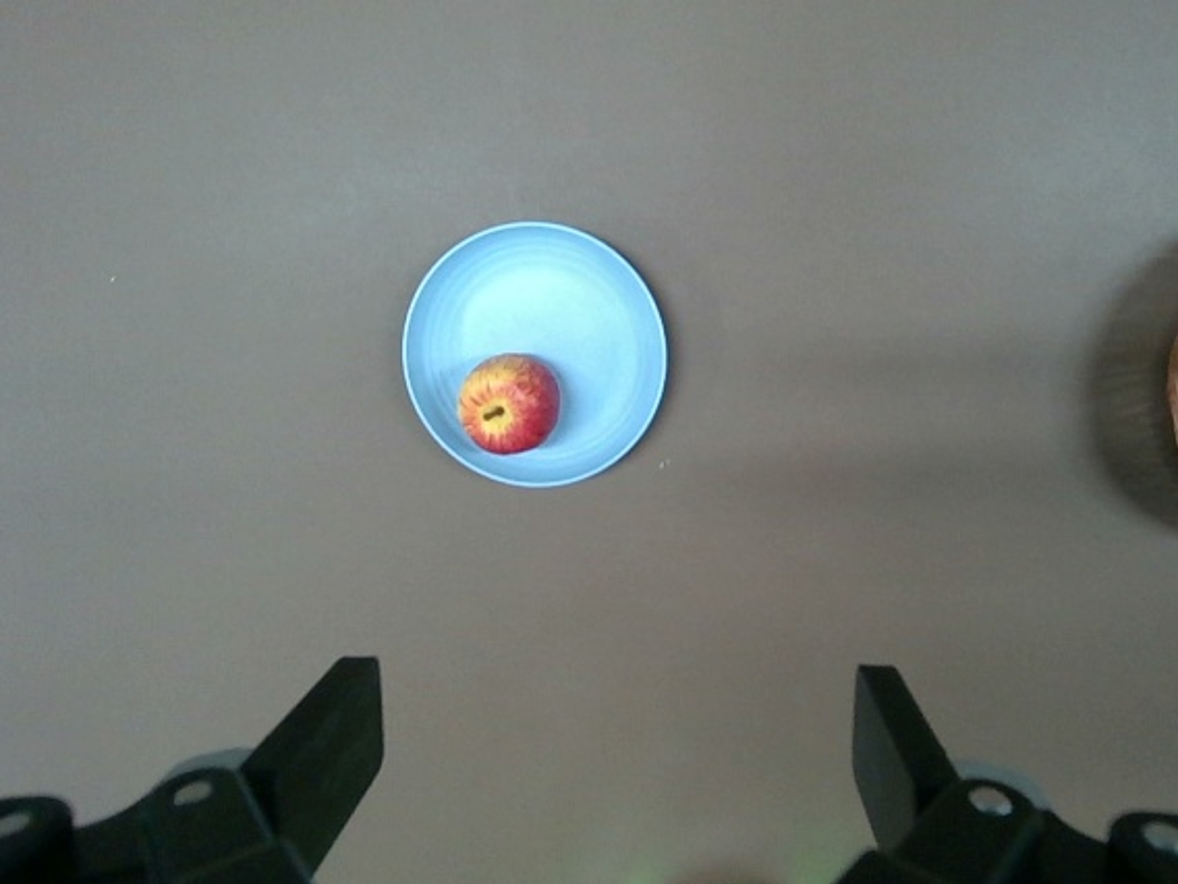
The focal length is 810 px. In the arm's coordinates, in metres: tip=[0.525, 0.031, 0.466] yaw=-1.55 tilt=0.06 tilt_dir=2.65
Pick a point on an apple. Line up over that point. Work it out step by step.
Apple: pixel (509, 399)
Going straight down, the gripper lands at: (673, 404)
Error right in the image ≈ -0.114 m
Error up in the image ≈ 0.015 m
Image right, in the arm's axes = (cos(yaw), sin(yaw)) = (cos(-1.55), sin(-1.55)) = (0.021, -1.000)
Image up, in the arm's axes = (-sin(yaw), cos(yaw)) = (1.000, 0.021)
Move = error right × image right + error up × image up = -0.114 × (0.021, -1.000) + 0.015 × (1.000, 0.021) = (0.013, 0.114) m
Goal = tip + move = (0.525, 0.031) + (0.013, 0.114) = (0.538, 0.145) m
Distance to move = √(0.013² + 0.114²) = 0.115 m
Lined up before the move (within 0.02 m)? 0.115 ≥ 0.02, so no
